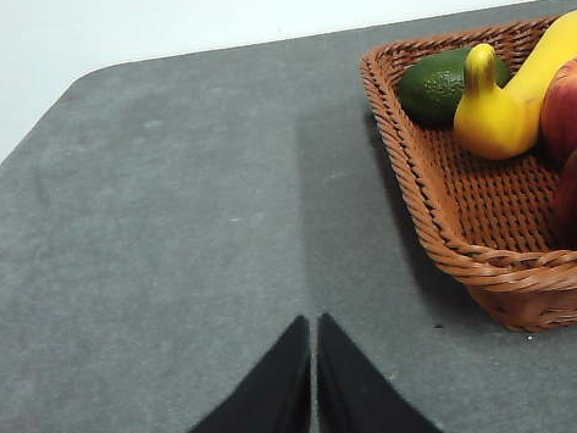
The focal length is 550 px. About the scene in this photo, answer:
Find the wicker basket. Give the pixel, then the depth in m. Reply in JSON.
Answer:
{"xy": [549, 284], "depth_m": 0.212}

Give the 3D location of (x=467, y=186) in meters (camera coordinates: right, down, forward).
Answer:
(0.117, -0.020, 0.355)

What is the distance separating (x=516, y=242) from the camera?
0.304m

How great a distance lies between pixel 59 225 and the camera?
1.373 ft

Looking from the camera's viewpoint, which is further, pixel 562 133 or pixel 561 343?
pixel 562 133

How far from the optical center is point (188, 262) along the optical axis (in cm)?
35.4

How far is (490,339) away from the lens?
0.864ft

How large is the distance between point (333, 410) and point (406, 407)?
17 millimetres

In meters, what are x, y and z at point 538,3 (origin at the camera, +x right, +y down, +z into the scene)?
(0.317, -0.271, 0.683)

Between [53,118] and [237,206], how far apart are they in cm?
31.9

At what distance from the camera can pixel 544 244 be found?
299mm

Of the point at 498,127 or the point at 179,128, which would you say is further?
the point at 179,128

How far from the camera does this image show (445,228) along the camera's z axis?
0.767 feet

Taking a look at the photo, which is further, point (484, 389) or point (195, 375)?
point (195, 375)

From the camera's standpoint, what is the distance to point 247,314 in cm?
30.8

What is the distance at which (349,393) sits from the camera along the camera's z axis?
0.088 m

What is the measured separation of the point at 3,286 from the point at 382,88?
10.98 inches

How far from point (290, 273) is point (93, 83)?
1.571 feet
